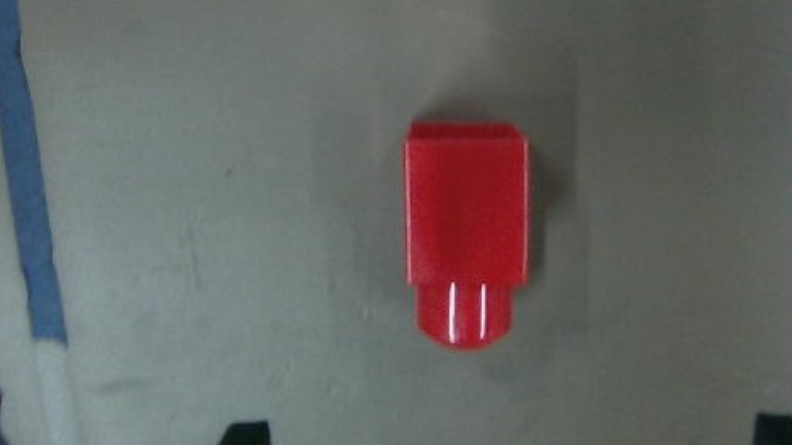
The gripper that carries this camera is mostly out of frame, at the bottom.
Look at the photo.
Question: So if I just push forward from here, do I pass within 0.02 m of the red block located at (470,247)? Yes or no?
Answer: No

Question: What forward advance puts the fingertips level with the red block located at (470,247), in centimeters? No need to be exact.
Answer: 4 cm

